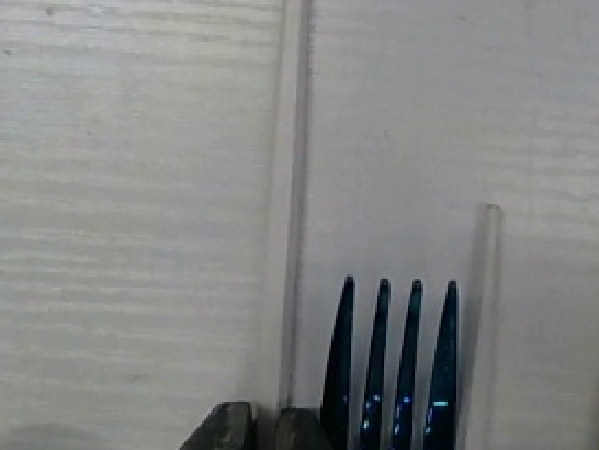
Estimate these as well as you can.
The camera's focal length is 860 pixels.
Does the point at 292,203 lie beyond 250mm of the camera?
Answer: no
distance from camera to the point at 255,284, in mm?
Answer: 146mm
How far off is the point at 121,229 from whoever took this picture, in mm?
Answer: 146mm
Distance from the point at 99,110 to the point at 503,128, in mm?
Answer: 67mm
